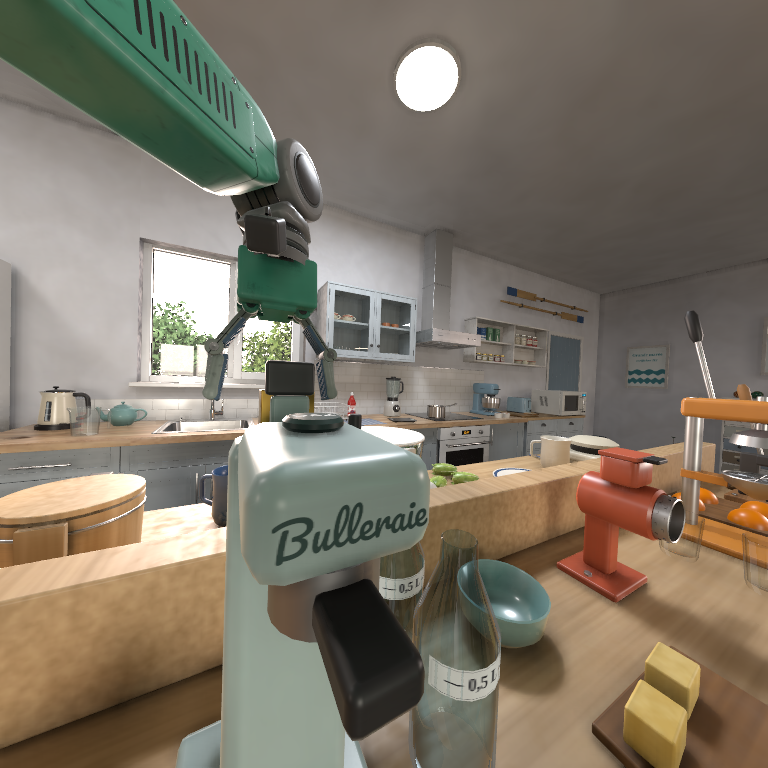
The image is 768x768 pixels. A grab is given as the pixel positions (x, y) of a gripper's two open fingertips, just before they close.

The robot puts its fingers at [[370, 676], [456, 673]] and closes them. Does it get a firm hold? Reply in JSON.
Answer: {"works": false, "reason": "slips"}

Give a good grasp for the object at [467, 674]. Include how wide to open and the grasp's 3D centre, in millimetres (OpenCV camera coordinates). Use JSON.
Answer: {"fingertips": [[420, 700], [512, 696]], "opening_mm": 78, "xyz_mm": [70, 263, 237]}

